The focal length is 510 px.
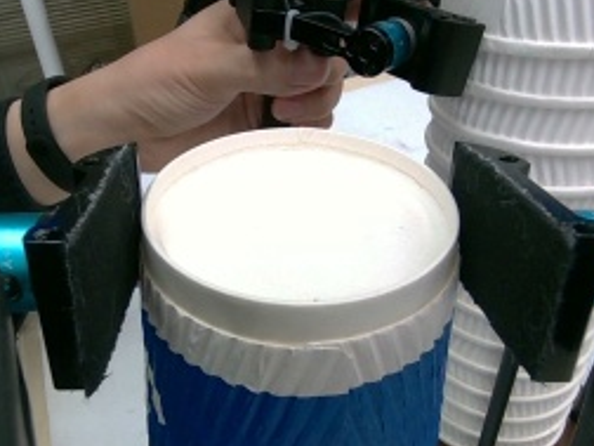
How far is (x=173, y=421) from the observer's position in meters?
0.093

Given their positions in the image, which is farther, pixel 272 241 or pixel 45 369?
pixel 45 369

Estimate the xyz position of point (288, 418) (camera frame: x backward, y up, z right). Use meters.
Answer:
(-0.083, -0.031, -0.001)

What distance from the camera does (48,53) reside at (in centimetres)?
189.8

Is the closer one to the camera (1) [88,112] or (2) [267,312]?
(2) [267,312]

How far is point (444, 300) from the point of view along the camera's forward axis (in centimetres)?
9.1

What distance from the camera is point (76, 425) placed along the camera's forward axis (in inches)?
11.34

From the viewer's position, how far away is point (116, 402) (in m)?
0.300

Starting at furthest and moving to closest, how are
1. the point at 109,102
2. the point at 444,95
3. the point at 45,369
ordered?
1. the point at 45,369
2. the point at 109,102
3. the point at 444,95

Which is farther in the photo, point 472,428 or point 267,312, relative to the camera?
point 472,428

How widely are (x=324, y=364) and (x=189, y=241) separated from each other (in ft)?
0.100

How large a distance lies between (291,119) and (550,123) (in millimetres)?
128

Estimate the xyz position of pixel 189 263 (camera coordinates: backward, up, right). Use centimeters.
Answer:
(-8.4, -0.7, -1.8)

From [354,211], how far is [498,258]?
2.6 cm

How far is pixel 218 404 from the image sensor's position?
0.278 feet

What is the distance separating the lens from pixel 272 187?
0.338 ft

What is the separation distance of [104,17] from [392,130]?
204.5cm

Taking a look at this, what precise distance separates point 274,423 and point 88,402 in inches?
10.27

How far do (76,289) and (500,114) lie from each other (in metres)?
0.141

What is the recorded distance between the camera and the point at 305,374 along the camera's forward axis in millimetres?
80

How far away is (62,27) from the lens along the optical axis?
2146 millimetres

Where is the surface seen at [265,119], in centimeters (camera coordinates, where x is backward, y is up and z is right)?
(-26.9, 5.5, -1.7)

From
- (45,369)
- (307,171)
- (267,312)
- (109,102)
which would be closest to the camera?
(267,312)
